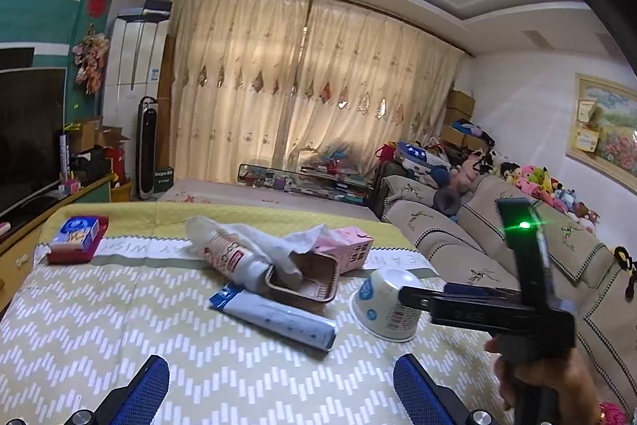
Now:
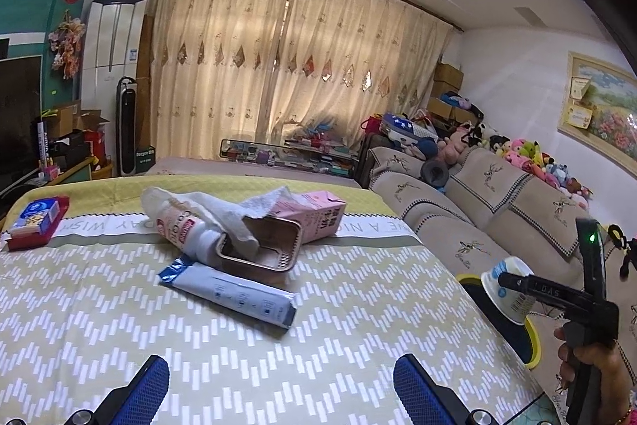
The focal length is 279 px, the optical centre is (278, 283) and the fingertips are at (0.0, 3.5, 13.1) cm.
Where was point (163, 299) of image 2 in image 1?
[214, 323]
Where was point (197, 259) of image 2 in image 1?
[244, 287]
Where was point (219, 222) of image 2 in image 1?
[266, 255]
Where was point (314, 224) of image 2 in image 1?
[346, 258]
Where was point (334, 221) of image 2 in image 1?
[362, 255]
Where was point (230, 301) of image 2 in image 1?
[279, 327]
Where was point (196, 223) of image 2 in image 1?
[245, 255]
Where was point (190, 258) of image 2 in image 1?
[236, 285]
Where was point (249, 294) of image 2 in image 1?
[297, 321]
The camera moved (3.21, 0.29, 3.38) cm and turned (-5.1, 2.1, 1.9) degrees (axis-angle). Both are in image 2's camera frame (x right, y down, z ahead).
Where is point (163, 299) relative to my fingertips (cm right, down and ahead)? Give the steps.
In image 1: (214, 323)
Lens distortion: too large to triangulate
Depth by eye: about 23.6 cm
Right of the camera: about -10.4 cm
Down from the camera: about 1.5 cm
Offset = (right, down, depth) - fingertips = (-10.4, 1.5, 23.6) - (0.0, 3.5, 13.1) = (-10.4, -2.0, 10.5) cm
Would the fingertips close on that exact spot? no
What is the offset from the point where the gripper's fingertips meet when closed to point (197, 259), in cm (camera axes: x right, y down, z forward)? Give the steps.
In image 1: (244, 287)
Lens distortion: too large to triangulate
Depth by eye: about 26.8 cm
Right of the camera: about -8.0 cm
Down from the camera: about -2.3 cm
Offset = (right, down, depth) - fingertips = (-8.0, -2.3, 26.8) - (0.0, 3.5, 13.1) = (-8.0, -5.8, 13.7) cm
Would the fingertips close on that exact spot? no
